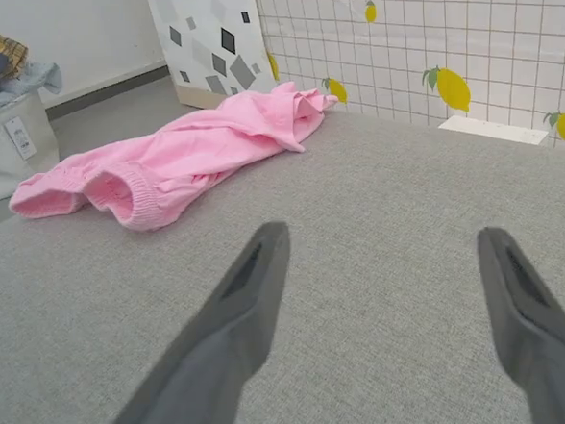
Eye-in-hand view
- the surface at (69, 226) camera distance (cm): 46.1
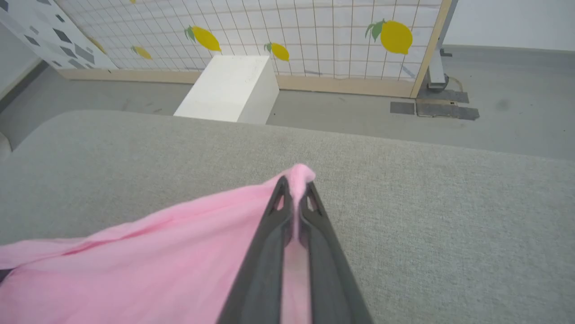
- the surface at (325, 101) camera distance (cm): 77.0
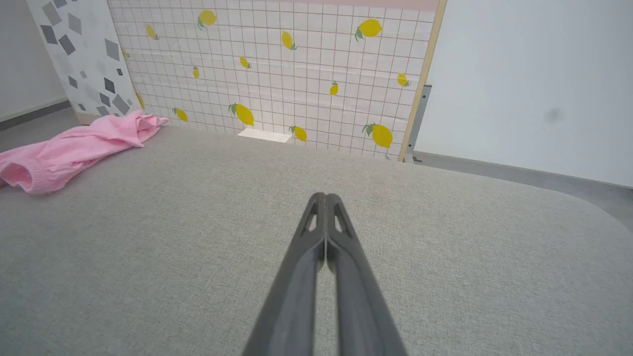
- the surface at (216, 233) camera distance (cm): 28.3
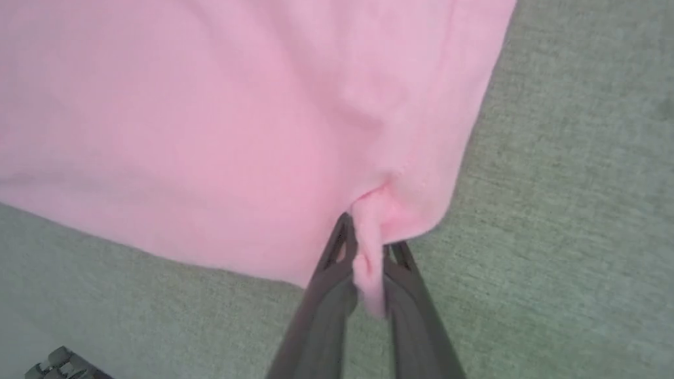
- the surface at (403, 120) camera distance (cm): 9.6
